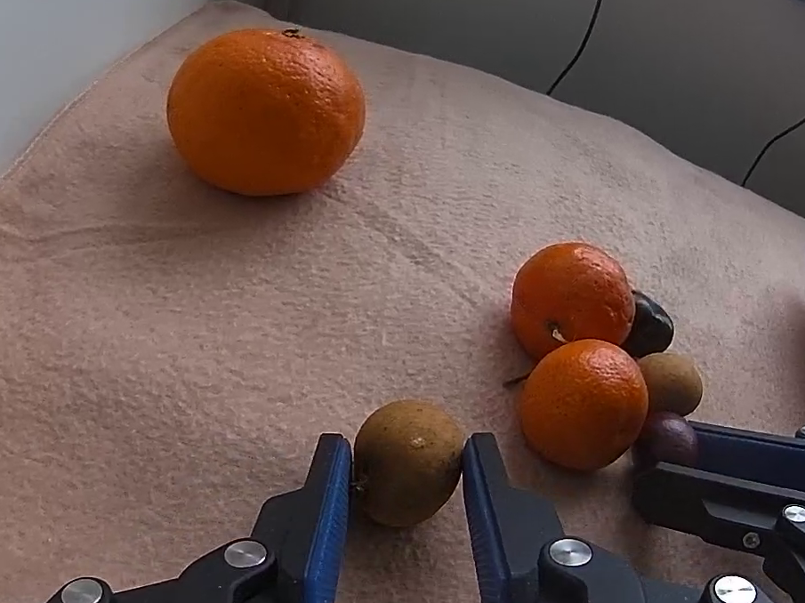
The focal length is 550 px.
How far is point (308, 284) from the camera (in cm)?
16.9
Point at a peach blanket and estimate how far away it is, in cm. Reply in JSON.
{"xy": [63, 359], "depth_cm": 12.3}
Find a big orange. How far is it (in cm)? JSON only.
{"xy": [266, 110], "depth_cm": 16.1}
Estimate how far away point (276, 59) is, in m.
0.161
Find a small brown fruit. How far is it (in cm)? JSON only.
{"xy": [408, 462], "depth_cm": 11.2}
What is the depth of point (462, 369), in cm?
16.2
